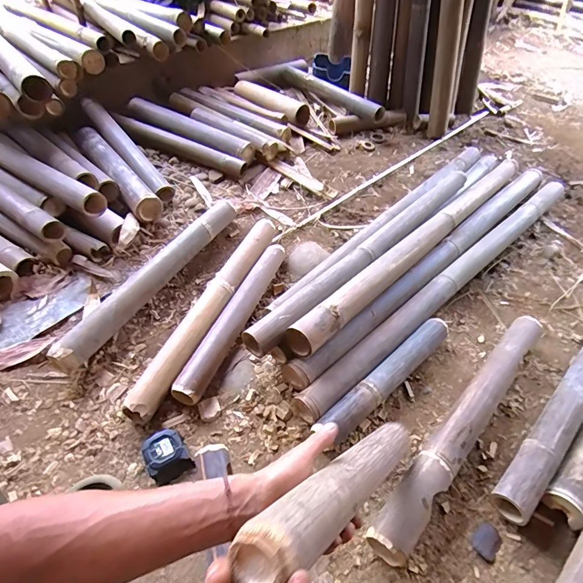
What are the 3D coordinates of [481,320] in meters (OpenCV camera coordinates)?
(0.464, 0.071, 0.935)

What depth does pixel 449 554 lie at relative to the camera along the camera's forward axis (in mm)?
607

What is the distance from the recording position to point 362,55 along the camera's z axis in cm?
152.4

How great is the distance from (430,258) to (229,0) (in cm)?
148.2

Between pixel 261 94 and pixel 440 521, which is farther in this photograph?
pixel 261 94

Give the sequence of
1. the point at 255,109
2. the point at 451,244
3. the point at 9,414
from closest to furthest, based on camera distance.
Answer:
the point at 9,414
the point at 451,244
the point at 255,109

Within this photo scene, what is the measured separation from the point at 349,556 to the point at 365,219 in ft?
2.971

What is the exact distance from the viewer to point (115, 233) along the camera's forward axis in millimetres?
959

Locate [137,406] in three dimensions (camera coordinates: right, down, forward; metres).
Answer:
(-0.273, 0.204, 0.679)

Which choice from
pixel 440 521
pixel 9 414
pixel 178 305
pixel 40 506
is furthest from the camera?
pixel 178 305

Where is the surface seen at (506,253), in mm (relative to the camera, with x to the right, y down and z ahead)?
(616, -109, 1097)

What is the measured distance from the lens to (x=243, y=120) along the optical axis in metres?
1.425

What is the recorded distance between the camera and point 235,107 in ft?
4.883

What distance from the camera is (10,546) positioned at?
0.950 ft

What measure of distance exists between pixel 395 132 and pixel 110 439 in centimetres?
151.2

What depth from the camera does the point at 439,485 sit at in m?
0.612

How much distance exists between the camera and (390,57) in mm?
1528

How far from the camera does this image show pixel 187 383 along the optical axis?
0.714 metres

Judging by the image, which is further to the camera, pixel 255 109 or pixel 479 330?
pixel 255 109

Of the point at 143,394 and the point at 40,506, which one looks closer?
the point at 40,506

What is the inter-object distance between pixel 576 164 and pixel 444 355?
1.212 meters

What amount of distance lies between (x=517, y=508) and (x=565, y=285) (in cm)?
68.0

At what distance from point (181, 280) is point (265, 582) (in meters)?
0.771
